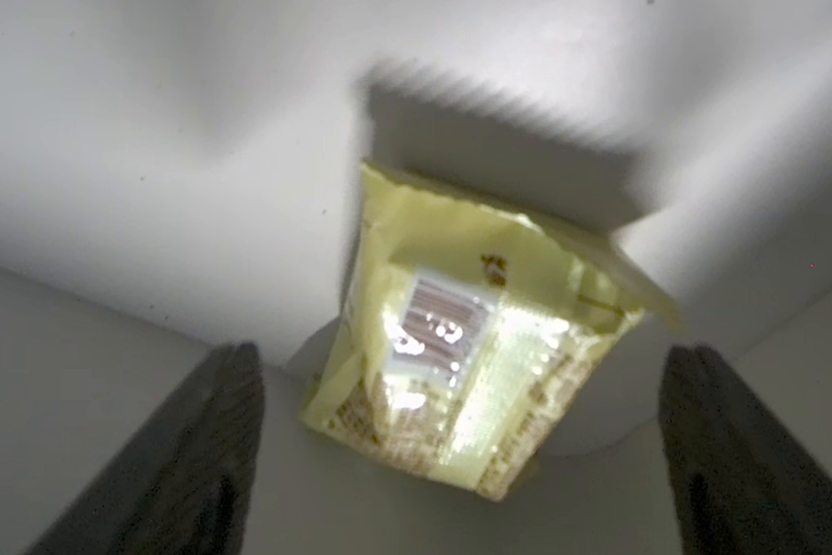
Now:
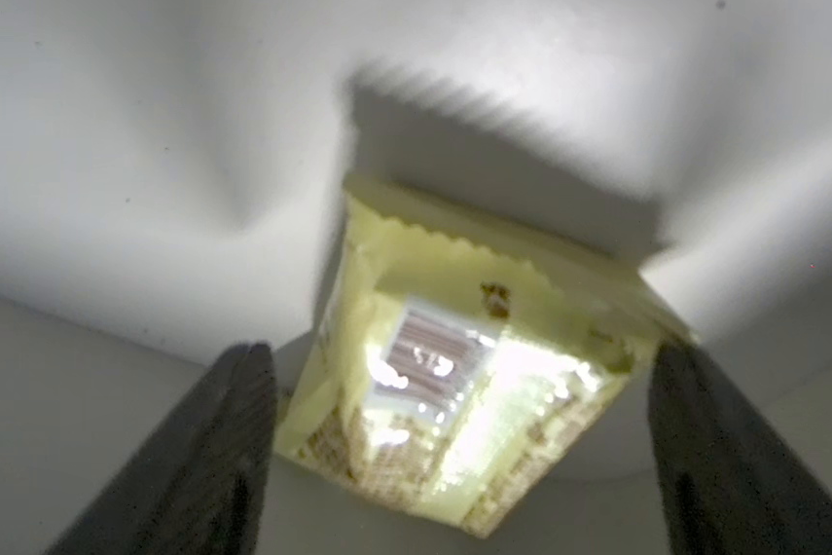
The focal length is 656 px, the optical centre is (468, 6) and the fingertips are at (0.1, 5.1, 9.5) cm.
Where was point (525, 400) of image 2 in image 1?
[525, 361]
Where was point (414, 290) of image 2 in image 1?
[422, 262]
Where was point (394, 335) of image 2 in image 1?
[407, 303]
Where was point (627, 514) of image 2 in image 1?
[628, 482]
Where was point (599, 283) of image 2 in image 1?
[582, 253]
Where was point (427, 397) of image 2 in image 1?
[440, 362]
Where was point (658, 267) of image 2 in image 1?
[633, 234]
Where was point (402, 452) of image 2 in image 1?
[420, 415]
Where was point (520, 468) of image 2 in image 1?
[525, 428]
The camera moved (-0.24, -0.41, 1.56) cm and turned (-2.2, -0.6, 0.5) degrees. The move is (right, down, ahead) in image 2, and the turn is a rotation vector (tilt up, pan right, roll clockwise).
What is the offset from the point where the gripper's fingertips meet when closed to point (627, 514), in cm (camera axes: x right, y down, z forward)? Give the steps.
Same point in image 1: (628, 482)
Lens distortion: small
Without the rotation = (628, 482) rotated by (2.2, 0.6, -0.5) degrees = (635, 444)
Parallax in y = 444 - 514 = -70 px
Pixels from centre = 444 - 6 = 438 px
Depth = (focal length × move down - pixels from centre × move ahead) / parallax = (656 × (-0.41) - 438 × 1.56) / (-70) = (-268.96 - 683.28) / (-70) = -952.24 / (-70) = 13.6 cm
Right of the camera ≈ 3.3 cm
Down from the camera ≈ 9.9 cm
Offset = (right, down, depth) - fingertips = (3.3, 9.9, 13.6) - (0.1, 5.1, 9.5) = (3.2, 4.8, 4.1) cm
Between the fingers? no
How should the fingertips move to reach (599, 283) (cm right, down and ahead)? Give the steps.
Same point in image 1: (582, 253)
Lens distortion: small
Without the rotation = (582, 253) rotated by (2.2, 0.6, -0.5) degrees = (590, 224)
Parallax in y = 224 - 283 = -59 px
Pixels from centre = 224 - 6 = 218 px
Depth = (focal length × move down - pixels from centre × move ahead) / parallax = (656 × (-0.41) - 218 × 1.56) / (-59) = (-268.96 - 340.08) / (-59) = -609.04 / (-59) = 10.3 cm
Right of the camera ≈ 2.1 cm
Down from the camera ≈ 4.1 cm
Offset = (right, down, depth) - fingertips = (2.1, 4.1, 10.3) - (0.1, 5.1, 9.5) = (2.0, -1.0, 0.8) cm
Between the fingers? maybe
